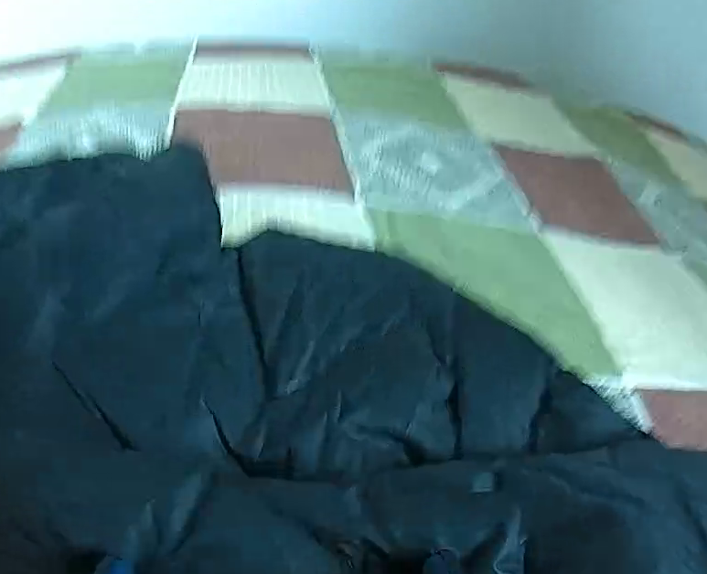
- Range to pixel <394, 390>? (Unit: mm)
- 151 mm
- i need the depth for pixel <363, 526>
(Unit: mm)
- 113 mm
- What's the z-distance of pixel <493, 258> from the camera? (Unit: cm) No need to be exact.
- 26 cm
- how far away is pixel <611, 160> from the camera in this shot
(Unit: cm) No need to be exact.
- 39 cm
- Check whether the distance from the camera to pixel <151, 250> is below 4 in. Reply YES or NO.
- NO
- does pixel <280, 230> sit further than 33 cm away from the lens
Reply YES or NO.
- NO
